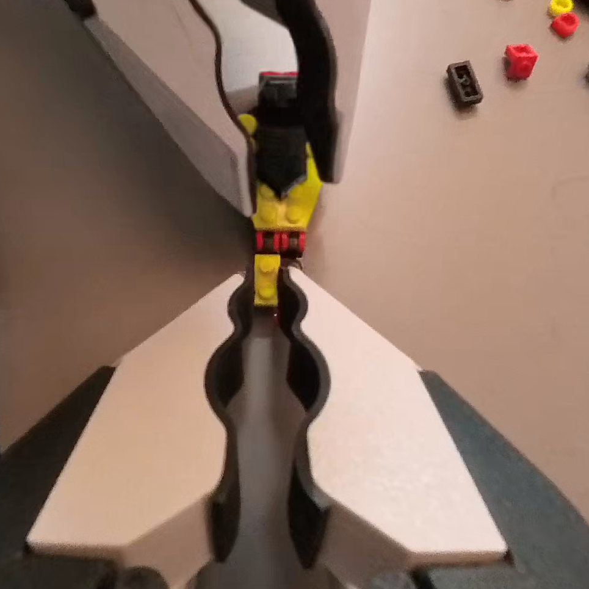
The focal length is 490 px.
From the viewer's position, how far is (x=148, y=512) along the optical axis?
65mm

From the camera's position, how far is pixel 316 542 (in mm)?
74

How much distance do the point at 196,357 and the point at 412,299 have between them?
9.1 cm

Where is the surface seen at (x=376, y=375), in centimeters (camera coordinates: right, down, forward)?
(1.5, 1.6, 9.3)

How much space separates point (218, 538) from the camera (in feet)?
0.233

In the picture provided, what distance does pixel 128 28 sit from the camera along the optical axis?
100 millimetres

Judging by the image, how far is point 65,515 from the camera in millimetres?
64

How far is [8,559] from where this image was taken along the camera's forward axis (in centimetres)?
5.9

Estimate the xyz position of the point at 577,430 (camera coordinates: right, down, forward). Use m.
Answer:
(0.086, 0.043, 0.155)

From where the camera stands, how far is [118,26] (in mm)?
99

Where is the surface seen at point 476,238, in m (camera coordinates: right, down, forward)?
(0.061, -0.018, 0.172)

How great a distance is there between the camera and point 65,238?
16.3 centimetres

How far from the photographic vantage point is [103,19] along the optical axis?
97 mm
